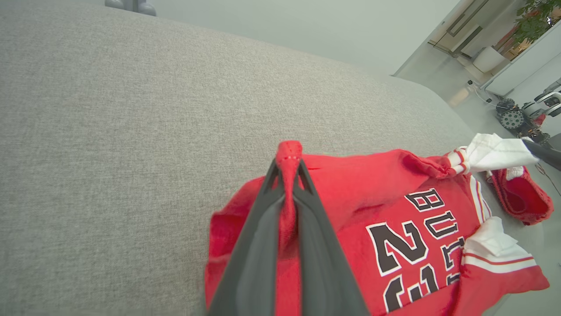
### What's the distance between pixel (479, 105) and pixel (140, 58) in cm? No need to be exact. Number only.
292

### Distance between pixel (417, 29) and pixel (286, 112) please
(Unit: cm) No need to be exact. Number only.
77

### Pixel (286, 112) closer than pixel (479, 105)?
Yes

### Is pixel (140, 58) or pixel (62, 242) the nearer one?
pixel (62, 242)

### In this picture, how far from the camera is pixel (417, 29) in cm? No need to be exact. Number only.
72

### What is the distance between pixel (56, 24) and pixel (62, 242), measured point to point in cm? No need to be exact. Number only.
23

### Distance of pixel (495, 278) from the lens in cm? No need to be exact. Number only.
23

